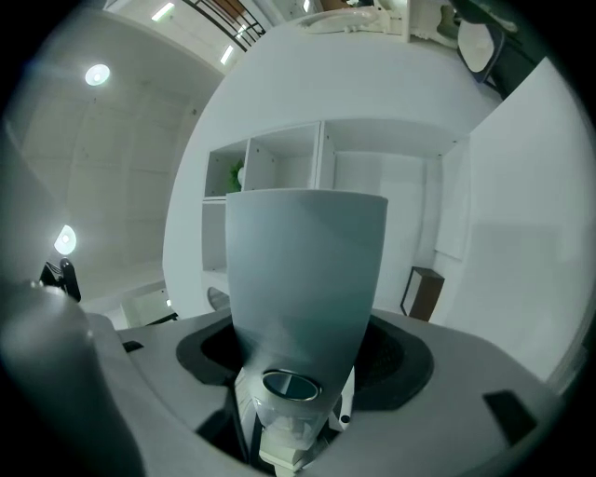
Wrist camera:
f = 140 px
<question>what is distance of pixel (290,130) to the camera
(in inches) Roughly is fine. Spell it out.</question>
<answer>eighteen inches</answer>
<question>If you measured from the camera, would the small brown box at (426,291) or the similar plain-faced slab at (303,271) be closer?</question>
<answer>the similar plain-faced slab</answer>
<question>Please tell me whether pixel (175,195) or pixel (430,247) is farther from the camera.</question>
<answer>pixel (175,195)</answer>
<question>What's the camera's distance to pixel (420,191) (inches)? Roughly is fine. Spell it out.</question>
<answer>eighteen inches</answer>
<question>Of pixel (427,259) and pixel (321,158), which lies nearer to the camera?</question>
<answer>pixel (321,158)</answer>
